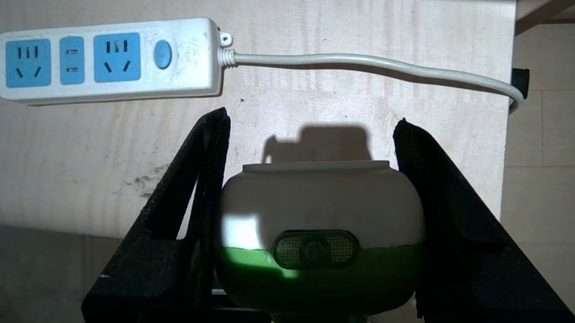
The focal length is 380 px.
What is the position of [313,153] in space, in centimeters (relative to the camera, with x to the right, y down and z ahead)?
(2.0, -0.6, 29.6)

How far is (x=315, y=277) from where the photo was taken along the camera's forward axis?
0.255 feet

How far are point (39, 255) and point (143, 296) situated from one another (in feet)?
4.370

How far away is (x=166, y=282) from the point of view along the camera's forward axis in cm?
6.9

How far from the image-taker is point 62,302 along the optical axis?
117.1 centimetres

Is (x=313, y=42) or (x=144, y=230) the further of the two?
(x=313, y=42)

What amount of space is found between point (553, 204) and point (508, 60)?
0.955 metres

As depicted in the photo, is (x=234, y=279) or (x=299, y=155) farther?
(x=299, y=155)

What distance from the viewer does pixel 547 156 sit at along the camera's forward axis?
1.019 m

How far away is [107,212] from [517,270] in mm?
307

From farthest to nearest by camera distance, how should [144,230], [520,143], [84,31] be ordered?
[520,143], [84,31], [144,230]

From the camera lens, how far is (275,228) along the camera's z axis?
0.080 m

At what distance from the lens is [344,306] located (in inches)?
3.15

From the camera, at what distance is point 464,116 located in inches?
11.34

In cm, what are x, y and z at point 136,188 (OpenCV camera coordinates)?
(-12.1, 2.2, 30.6)

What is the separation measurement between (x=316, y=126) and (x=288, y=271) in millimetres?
223

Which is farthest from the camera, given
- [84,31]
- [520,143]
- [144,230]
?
[520,143]

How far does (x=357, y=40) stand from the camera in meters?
0.287

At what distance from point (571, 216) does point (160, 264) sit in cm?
125.5

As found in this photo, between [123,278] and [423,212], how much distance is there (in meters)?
0.068

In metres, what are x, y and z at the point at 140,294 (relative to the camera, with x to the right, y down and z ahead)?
(-0.025, 0.023, 0.066)

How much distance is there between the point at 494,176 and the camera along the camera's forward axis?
0.291 metres

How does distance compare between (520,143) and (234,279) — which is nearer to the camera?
(234,279)
